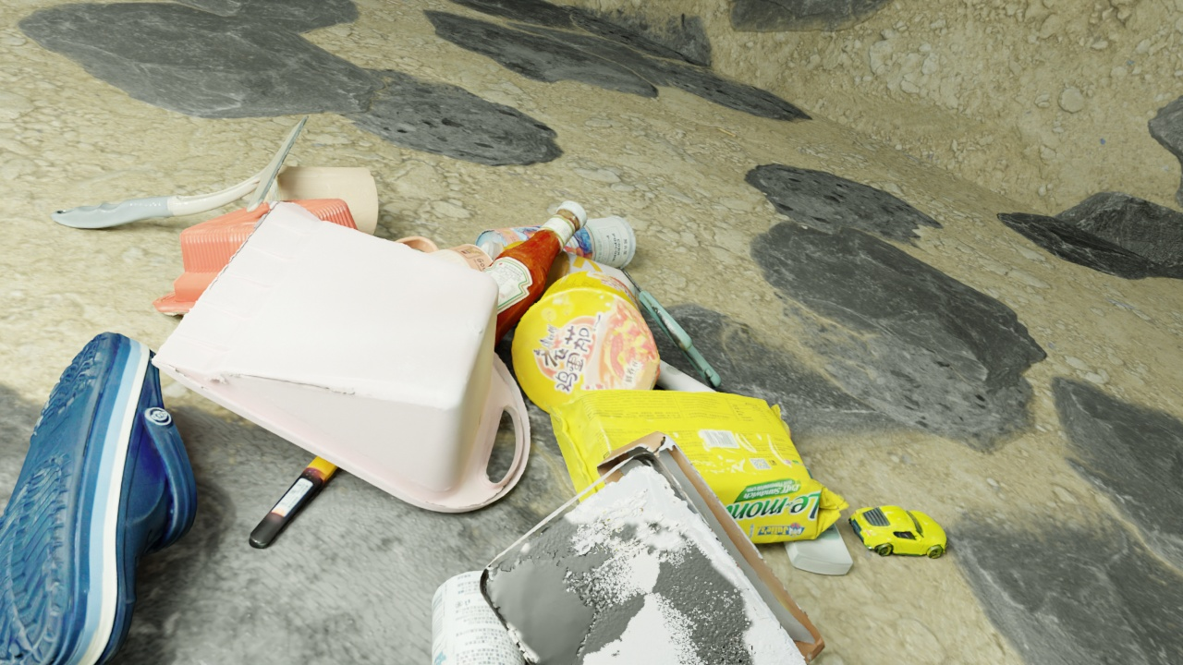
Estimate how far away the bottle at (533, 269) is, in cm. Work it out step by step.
Edge pixels: (579, 204), (496, 343)
Actual size across the line of sight ≈ 16.6 cm
Size in pixels = sqrt((579 - 496)^2 + (343 - 204)^2) = 162 px
Focal length ≈ 850 px
Depth = focal length * actual size / size in pixels = 850 * 16.6 / 162 = 87.1 cm
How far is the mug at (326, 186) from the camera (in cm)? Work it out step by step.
Edge pixels: (279, 173), (379, 211)
Actual size across the line of sight ≈ 11.9 cm
Size in pixels = sqrt((379 - 279)^2 + (211 - 173)^2) = 107 px
Depth = focal length * actual size / size in pixels = 850 * 11.9 / 107 = 94.5 cm
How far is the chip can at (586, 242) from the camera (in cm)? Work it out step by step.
Edge pixels: (474, 241), (635, 241)
Actual size across the line of sight ≈ 20.1 cm
Size in pixels = 635 - 474 = 161 px
Depth = focal length * actual size / size in pixels = 850 * 20.1 / 161 = 106.1 cm
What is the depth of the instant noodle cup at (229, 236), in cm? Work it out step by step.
Edge pixels: (154, 304), (348, 205)
Actual size across the line of sight ≈ 20.4 cm
Size in pixels = sqrt((348 - 154)^2 + (304 - 205)^2) = 218 px
Depth = focal length * actual size / size in pixels = 850 * 20.4 / 218 = 79.5 cm
